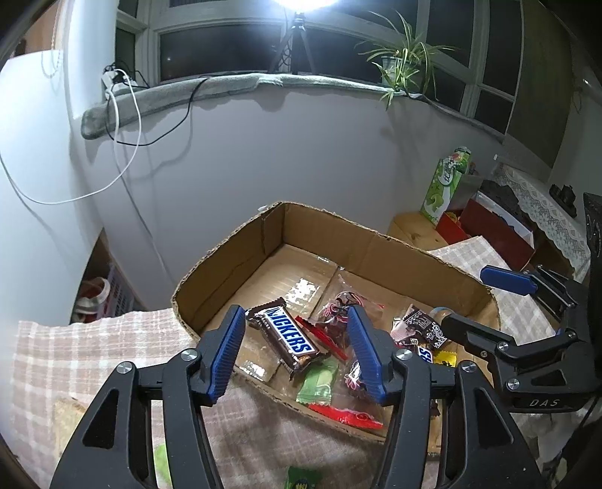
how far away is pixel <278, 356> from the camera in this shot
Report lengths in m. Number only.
0.172

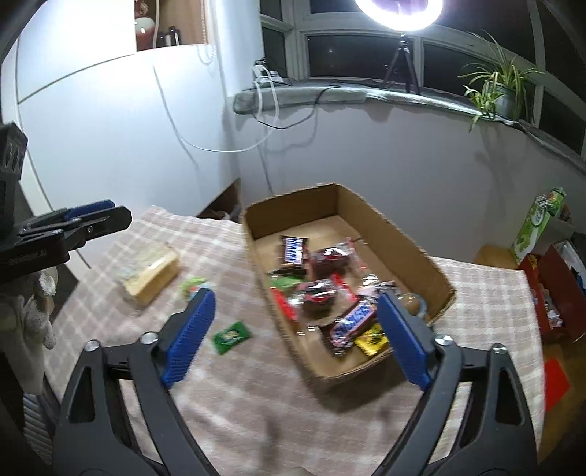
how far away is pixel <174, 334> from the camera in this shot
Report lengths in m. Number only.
0.070

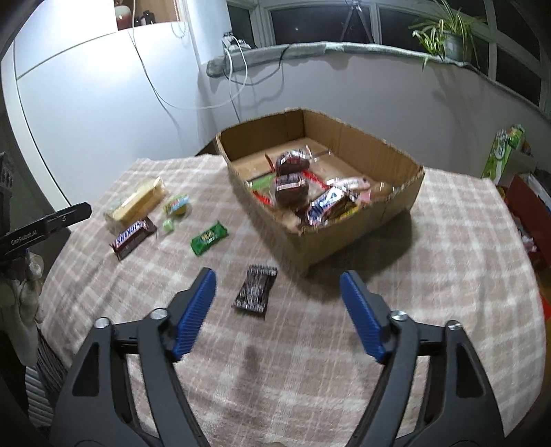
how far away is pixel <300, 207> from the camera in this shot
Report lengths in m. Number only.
0.220

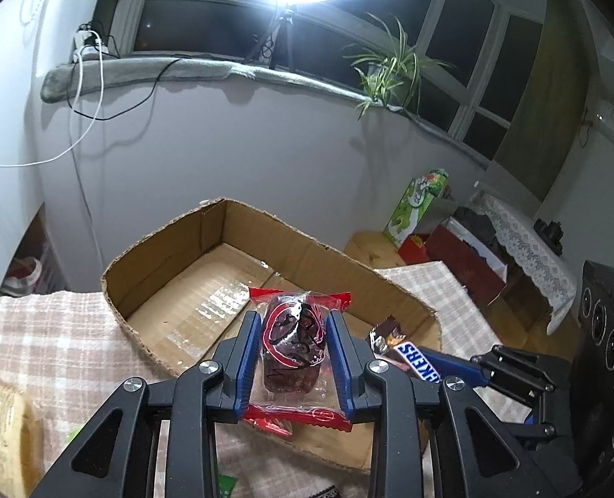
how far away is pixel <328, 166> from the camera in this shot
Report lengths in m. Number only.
0.660

